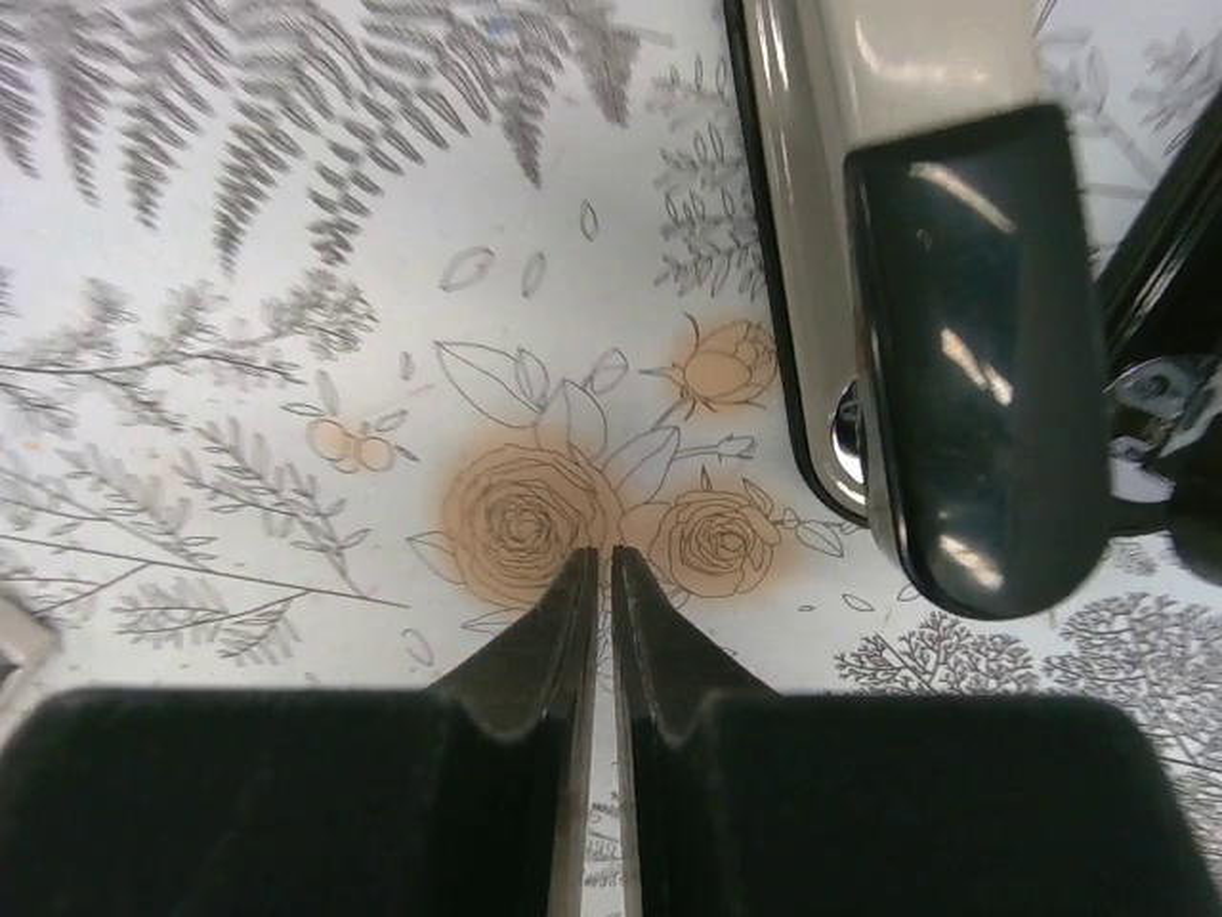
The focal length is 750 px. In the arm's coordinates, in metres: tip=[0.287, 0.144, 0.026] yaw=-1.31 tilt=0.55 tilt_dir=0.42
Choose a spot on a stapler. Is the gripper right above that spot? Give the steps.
Stapler: at (940, 319)
Spot straight below the gripper: (613, 528)
Error right in the picture ≈ 0.045 m
Error up in the picture ≈ 0.054 m
Picture right, in the arm's axes = (cos(yaw), sin(yaw)) = (cos(-1.31), sin(-1.31)) = (0.258, -0.966)
Picture up, in the arm's axes = (-sin(yaw), cos(yaw)) = (0.966, 0.258)
Move = error right × picture right + error up × picture up = 0.045 × (0.258, -0.966) + 0.054 × (0.966, 0.258) = (0.064, -0.030) m
Goal = tip + move = (0.287, 0.144) + (0.064, -0.030) = (0.351, 0.114) m
Distance to move = √(0.064² + (-0.030)²) = 0.071 m
Lined up (within 0.02 m)? 0.071 ≥ 0.02, so no
